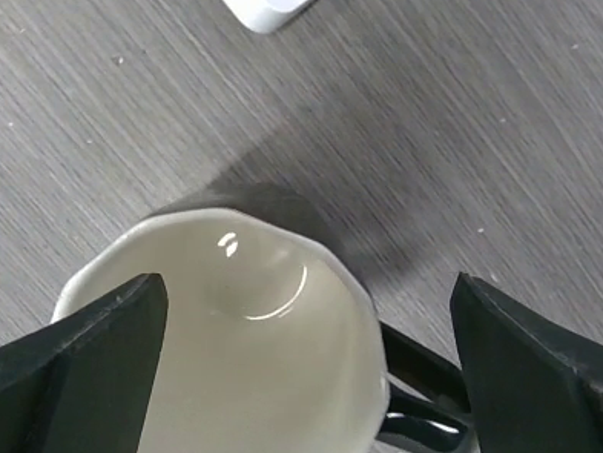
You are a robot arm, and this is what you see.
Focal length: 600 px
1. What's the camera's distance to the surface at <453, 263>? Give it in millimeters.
Roughly 255 millimeters.
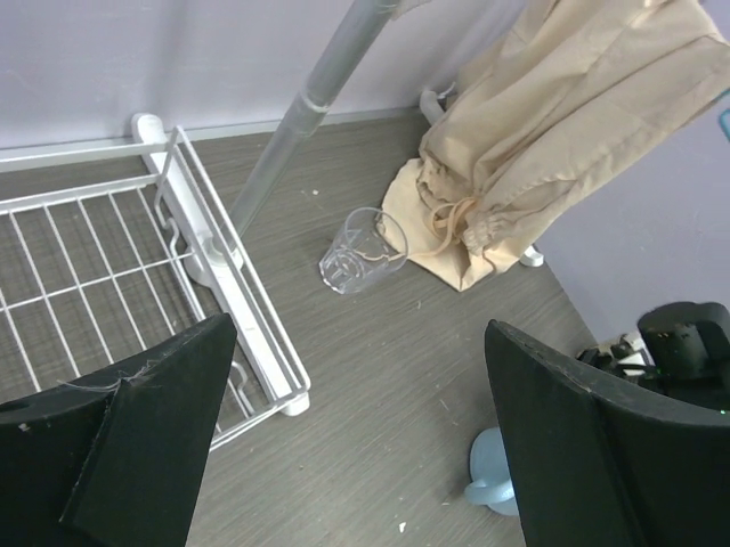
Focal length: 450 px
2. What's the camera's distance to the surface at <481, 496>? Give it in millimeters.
Roughly 490 millimeters.
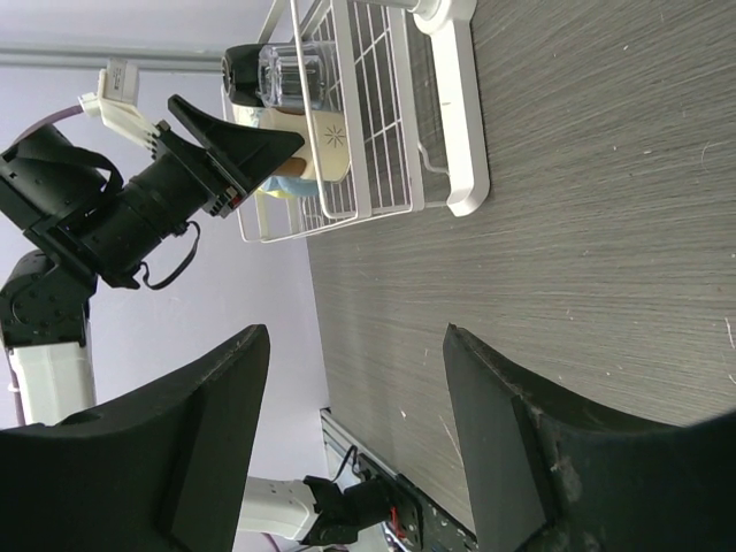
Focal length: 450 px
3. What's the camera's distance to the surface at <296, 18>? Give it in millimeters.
Roughly 375 millimeters.
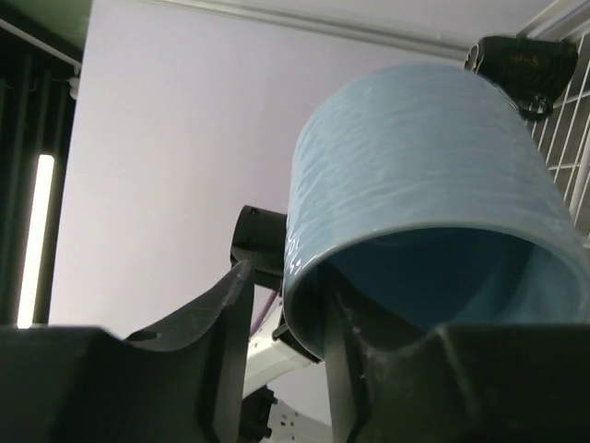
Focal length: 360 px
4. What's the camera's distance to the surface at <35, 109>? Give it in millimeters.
Roughly 2141 millimeters.
